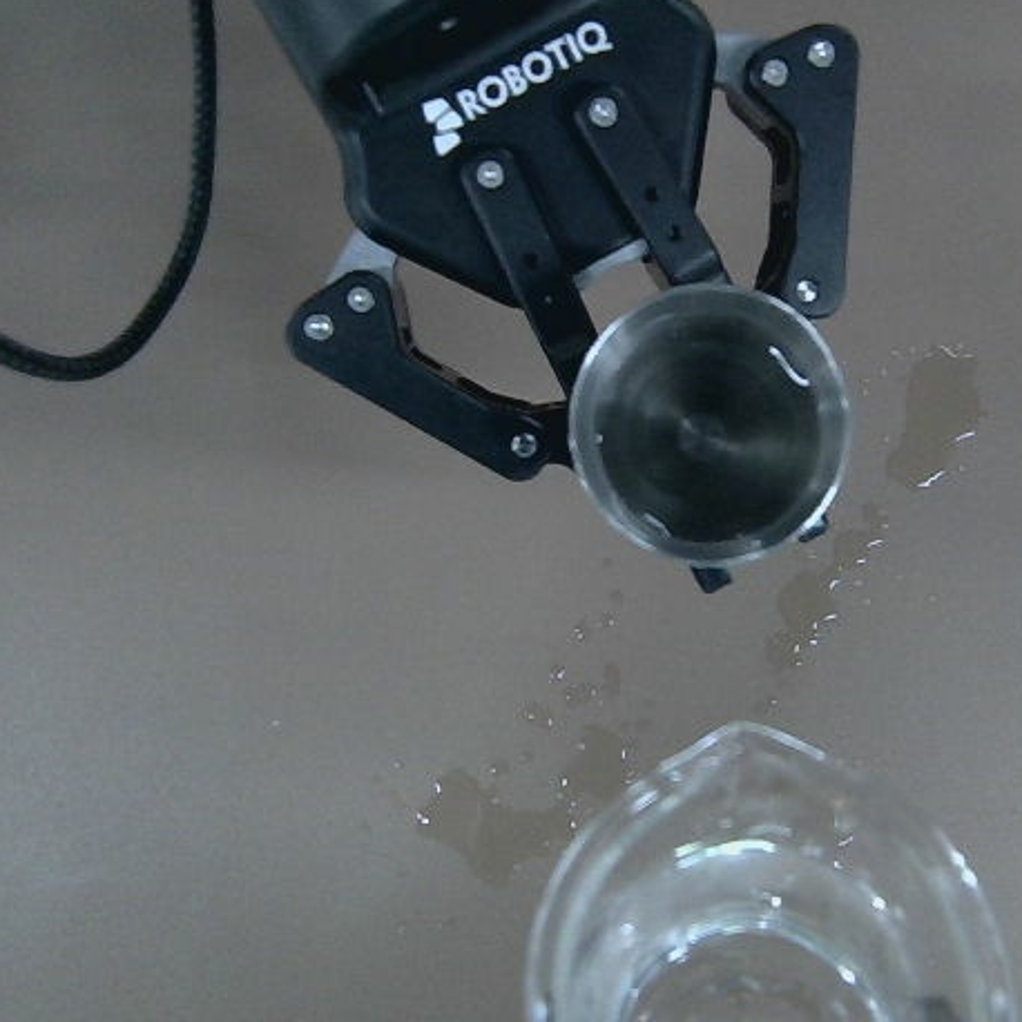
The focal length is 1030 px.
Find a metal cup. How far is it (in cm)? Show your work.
Location: (708, 440)
Opposite edges: (588, 489), (833, 360)
Apparent size = √((833 − 588)² + (489 − 360)²) = 277 px
Physical size ≈ 4.7 cm
Depth = focal length × physical size / apparent size = 1030 × 4.7 / 277 = 17.5 cm
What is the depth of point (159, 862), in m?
0.422
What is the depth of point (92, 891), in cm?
42.2
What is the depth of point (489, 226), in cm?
19.3
